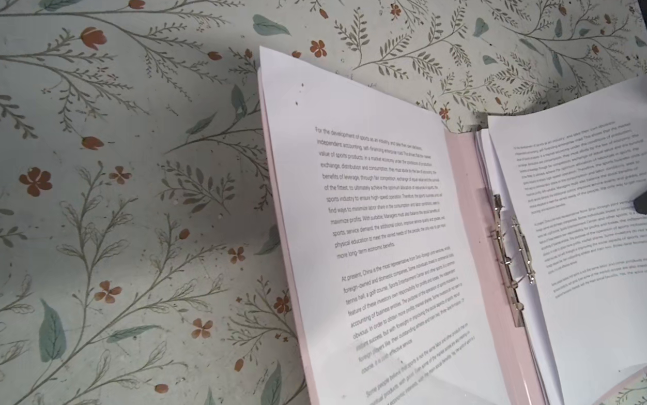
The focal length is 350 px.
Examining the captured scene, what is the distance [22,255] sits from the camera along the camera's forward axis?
0.236 metres

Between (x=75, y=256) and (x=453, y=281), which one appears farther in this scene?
(x=453, y=281)

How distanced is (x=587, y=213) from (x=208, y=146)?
394 mm

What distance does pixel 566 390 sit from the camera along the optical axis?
323mm

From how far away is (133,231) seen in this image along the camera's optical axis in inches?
10.11

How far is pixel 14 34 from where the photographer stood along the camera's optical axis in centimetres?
27.0

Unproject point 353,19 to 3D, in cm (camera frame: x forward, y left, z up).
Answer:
(36.4, -3.3, 16.7)

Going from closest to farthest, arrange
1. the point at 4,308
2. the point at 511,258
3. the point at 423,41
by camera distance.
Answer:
the point at 4,308 → the point at 511,258 → the point at 423,41

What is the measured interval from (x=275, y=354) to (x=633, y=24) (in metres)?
0.722

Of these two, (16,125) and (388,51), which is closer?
(16,125)

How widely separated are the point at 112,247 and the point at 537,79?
48.7 centimetres

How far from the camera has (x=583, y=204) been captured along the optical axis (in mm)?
361

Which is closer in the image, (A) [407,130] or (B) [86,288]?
(B) [86,288]

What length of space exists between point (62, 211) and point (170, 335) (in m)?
0.102

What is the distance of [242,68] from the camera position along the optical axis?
0.314 metres

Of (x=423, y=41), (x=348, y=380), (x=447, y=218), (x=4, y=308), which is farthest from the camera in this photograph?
(x=423, y=41)

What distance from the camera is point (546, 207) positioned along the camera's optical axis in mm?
364

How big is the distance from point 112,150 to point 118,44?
77 mm

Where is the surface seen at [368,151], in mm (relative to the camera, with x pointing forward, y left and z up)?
(261, -35, 34)

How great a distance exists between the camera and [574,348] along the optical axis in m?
0.334

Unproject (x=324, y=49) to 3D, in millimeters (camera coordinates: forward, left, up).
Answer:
(344, -4, 131)

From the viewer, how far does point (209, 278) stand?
262 mm

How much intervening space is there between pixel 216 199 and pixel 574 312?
37.7 centimetres
